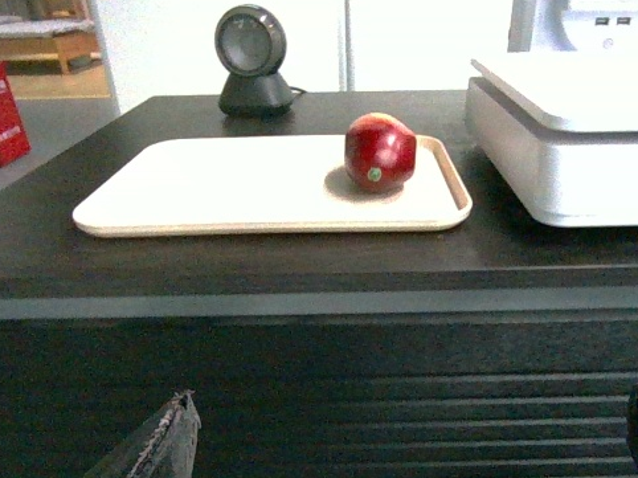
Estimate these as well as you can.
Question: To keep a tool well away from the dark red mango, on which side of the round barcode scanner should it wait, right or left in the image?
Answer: left

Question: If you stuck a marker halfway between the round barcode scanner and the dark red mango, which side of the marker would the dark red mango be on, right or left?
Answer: right

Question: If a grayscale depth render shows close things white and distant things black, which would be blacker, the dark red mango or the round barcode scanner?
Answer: the round barcode scanner

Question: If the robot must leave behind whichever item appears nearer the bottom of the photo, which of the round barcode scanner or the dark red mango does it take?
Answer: the round barcode scanner

